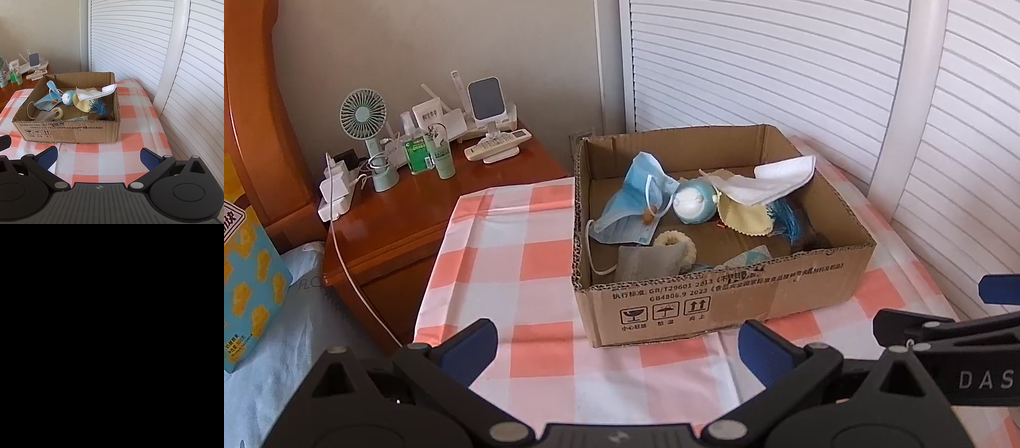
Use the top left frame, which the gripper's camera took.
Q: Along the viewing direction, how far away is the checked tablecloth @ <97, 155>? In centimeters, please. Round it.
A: The estimated depth of the checked tablecloth @ <97, 155> from the camera is 28 centimeters.
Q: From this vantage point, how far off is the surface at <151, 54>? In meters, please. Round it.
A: The depth of the surface at <151, 54> is 0.42 meters.
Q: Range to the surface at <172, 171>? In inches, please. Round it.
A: Relative to the camera, the surface at <172, 171> sits at a depth of 3 inches.
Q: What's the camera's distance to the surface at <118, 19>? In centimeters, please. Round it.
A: From the viewpoint of this photo, the surface at <118, 19> is 51 centimeters away.
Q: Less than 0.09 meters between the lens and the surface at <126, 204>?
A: yes
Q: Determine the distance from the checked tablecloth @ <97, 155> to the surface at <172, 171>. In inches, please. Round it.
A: Measured in 3D, the distance from the checked tablecloth @ <97, 155> to the surface at <172, 171> is 8 inches.
